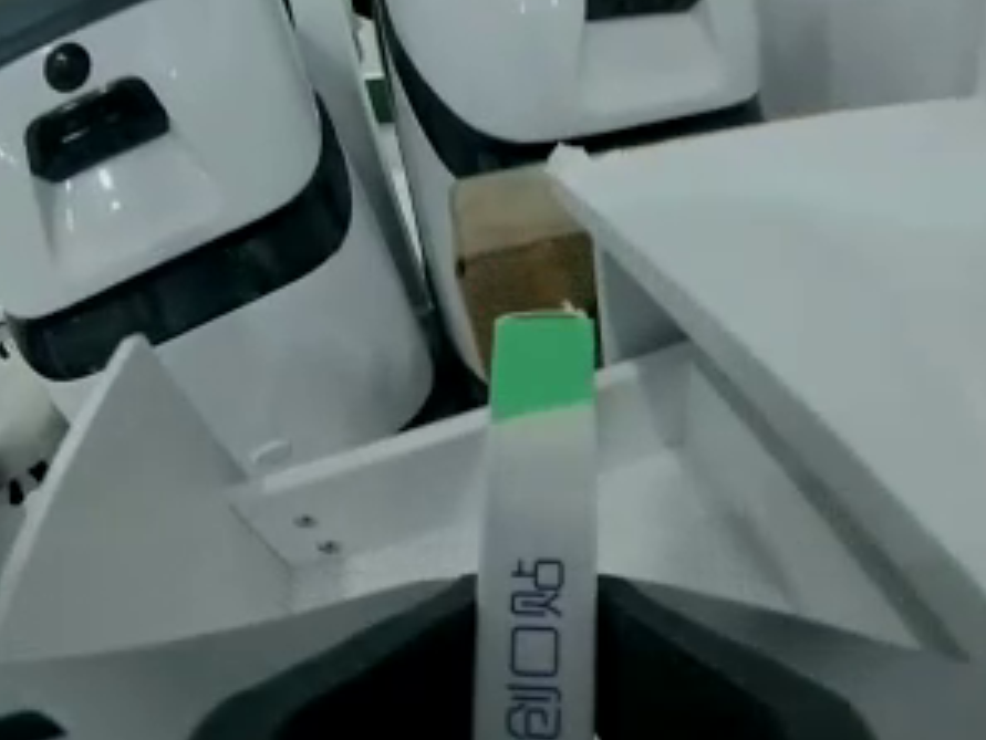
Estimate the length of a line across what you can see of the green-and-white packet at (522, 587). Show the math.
Actual span ≈ 2.3 cm
Opposite edges: (480, 586), (597, 590)
Span in pixels = √((597 - 480)² + (590 - 586)²) = 117 px
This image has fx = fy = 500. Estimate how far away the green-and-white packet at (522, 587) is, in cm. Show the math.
Depth = focal length × actual span / span in pixels = 500 × 2.3 / 117 = 9.8 cm
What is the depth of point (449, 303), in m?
0.934
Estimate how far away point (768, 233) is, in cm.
17.3
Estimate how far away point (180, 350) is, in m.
0.584
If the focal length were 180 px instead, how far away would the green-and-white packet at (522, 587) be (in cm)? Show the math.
Depth = focal length × actual span / span in pixels = 180 × 2.3 / 117 = 3.5 cm
